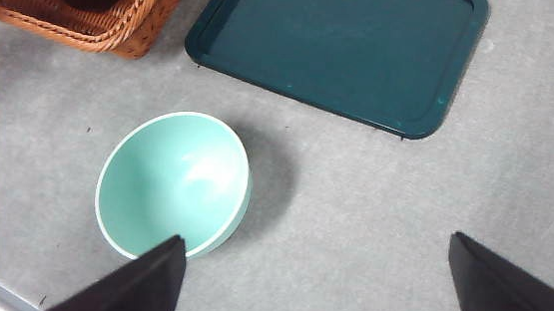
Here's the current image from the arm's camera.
Looking at this frame, how far are the fingertips from the dark green rectangular tray at pixel [339, 32], in centimetres?

about 34.2 centimeters

Is 50 centimeters more than the distance from the fingertips to the teal ceramic bowl at pixel [174, 184]? Yes or no?

yes

